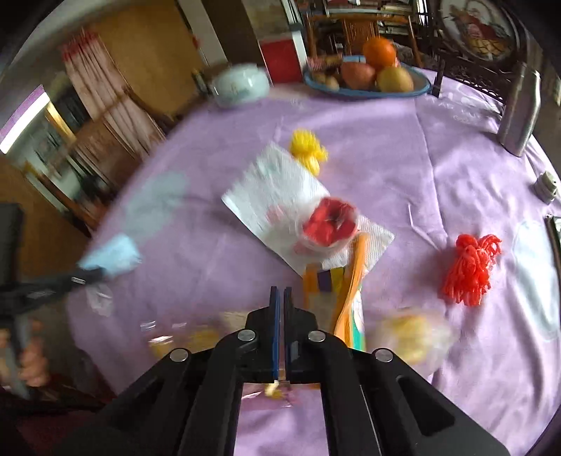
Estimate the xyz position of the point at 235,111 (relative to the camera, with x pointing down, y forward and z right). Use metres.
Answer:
(-0.292, 0.425, -0.106)

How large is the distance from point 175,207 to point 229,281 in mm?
165

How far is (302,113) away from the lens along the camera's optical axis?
0.345m

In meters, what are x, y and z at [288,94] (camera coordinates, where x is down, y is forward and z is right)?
(-0.332, 0.417, 0.014)

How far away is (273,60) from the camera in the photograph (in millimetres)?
410

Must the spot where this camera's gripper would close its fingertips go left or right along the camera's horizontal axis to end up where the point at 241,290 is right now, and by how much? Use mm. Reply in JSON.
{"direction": "left", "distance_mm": 40}

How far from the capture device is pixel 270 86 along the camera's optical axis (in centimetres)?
47.3

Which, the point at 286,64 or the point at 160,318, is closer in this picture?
the point at 160,318

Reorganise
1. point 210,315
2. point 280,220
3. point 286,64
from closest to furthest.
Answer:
point 210,315 → point 280,220 → point 286,64

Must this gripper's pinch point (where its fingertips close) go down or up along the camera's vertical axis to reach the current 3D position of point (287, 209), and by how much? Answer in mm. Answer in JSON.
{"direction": "up", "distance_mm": 66}

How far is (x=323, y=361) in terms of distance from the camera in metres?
0.063

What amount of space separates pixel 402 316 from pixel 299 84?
54.2 centimetres

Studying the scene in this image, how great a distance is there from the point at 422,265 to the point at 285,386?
0.159 metres

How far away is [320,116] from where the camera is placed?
1.037 feet

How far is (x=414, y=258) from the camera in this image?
0.568 feet

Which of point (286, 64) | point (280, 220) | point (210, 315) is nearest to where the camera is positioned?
point (210, 315)

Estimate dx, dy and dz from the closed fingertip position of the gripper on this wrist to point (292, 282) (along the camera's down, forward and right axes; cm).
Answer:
(0.3, 6.5, 0.9)

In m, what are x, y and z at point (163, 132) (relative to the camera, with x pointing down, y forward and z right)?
(-0.942, 1.541, -1.053)

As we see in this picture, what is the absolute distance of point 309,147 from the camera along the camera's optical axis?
0.759 feet

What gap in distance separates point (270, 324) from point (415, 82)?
0.578m

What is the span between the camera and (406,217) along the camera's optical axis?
0.196m

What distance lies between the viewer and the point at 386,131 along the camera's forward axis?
27.3cm

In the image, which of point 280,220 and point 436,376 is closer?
point 436,376

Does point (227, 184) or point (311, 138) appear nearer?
point (311, 138)

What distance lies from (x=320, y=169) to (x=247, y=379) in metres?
0.245

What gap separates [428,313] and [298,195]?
167 millimetres

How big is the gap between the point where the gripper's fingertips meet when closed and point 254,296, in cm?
7.4
